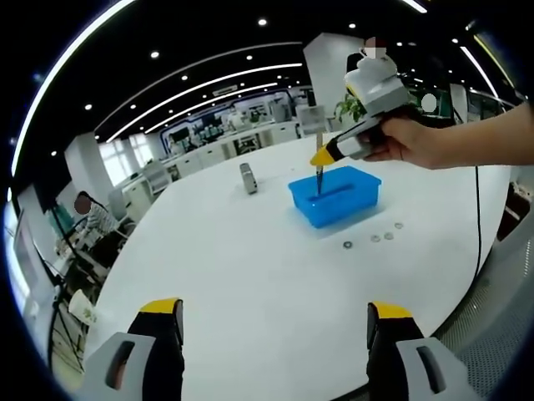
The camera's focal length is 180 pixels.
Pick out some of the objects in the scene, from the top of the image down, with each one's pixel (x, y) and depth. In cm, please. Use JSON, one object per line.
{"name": "green potted plant", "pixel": [351, 106], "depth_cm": 59.5}
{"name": "office chair", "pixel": [158, 177], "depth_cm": 235.4}
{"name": "blue plastic box", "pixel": [346, 190], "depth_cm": 40.0}

